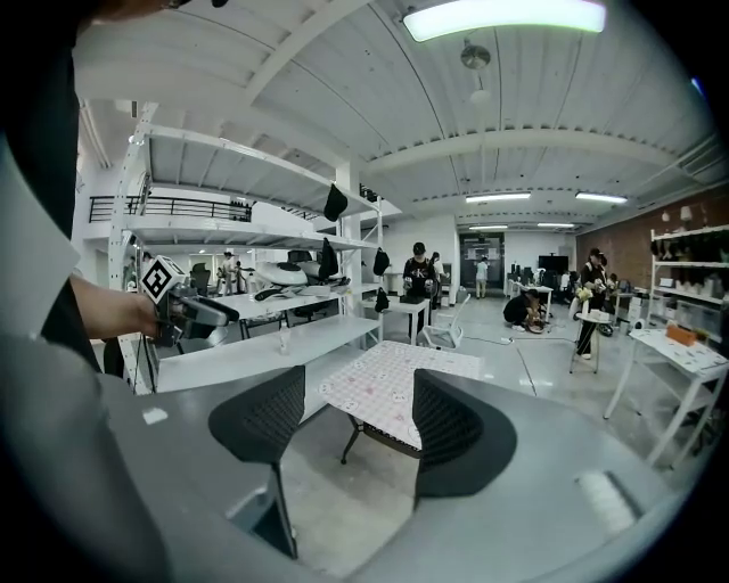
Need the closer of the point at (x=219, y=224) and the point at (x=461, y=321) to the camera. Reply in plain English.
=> Of the point at (x=219, y=224) and the point at (x=461, y=321), the lower depth value goes to the point at (x=219, y=224).
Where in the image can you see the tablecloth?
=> (x=394, y=380)
